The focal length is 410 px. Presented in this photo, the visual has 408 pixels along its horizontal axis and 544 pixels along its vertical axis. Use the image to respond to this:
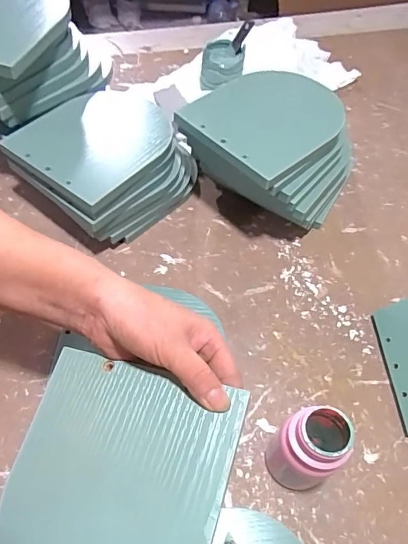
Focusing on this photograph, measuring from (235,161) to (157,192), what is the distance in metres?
0.10

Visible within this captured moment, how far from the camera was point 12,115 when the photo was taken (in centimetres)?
51.1

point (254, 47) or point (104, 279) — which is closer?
point (104, 279)

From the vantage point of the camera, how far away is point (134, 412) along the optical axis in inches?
10.77

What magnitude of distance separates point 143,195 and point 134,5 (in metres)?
1.56

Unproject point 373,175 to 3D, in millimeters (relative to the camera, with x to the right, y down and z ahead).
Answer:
(241, -123, 656)

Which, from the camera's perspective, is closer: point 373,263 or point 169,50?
point 373,263

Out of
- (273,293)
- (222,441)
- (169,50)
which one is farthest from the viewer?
(169,50)

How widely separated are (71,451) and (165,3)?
1.87 meters

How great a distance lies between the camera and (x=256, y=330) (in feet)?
1.52

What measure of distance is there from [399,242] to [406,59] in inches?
17.09

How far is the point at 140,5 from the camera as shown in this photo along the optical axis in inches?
70.26

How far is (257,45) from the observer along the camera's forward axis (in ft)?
2.89

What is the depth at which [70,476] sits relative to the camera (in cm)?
24.8

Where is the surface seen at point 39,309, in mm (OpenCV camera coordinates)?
(-120, 32, 297)

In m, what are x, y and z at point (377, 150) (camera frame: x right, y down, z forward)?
(0.259, -0.165, 0.694)

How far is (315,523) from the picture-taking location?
33.5 cm

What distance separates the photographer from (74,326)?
0.965 feet

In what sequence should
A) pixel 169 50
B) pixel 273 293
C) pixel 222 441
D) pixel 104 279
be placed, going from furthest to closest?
pixel 169 50, pixel 273 293, pixel 104 279, pixel 222 441

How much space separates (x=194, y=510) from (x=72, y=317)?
0.512ft

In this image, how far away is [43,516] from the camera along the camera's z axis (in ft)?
0.77

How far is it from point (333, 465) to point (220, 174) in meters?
0.36

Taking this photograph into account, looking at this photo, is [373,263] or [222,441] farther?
[373,263]
